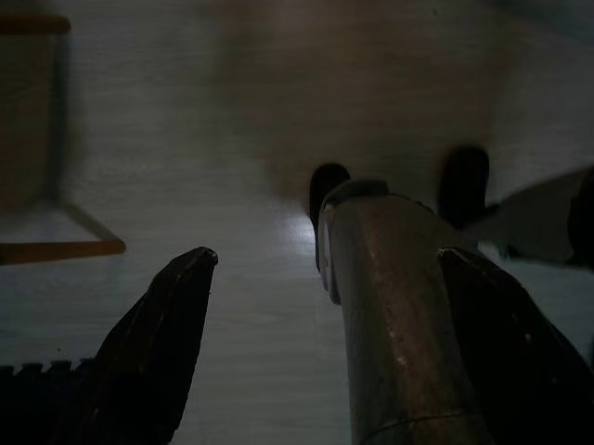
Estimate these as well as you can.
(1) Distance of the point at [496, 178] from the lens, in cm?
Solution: 64.3 cm, roughly.
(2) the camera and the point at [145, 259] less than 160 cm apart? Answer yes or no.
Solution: yes
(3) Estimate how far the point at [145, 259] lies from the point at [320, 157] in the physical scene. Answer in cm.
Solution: Looks like 35.0 cm.
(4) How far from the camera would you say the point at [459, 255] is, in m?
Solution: Approximately 0.101 m.
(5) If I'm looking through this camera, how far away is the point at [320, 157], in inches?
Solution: That's 24.8 in.
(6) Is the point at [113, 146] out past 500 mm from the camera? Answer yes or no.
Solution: yes
